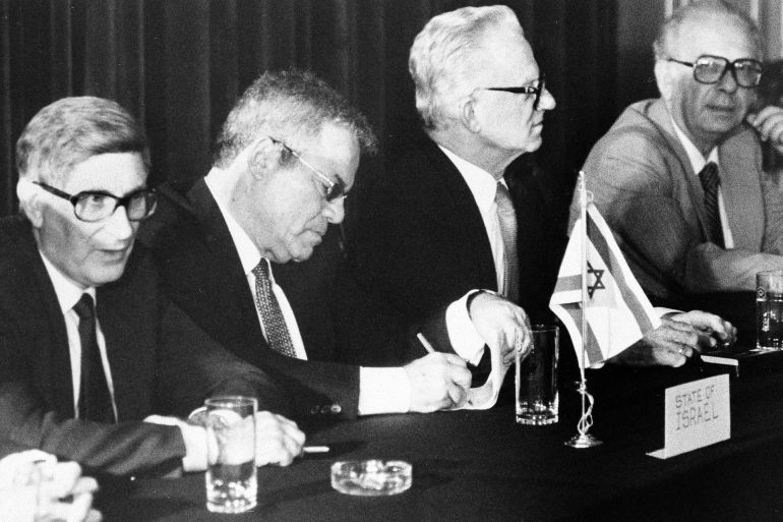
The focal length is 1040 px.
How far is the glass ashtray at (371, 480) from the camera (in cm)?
183.9
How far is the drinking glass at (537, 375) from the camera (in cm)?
241.8
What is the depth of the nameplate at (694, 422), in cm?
223.8
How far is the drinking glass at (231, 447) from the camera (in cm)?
175.8
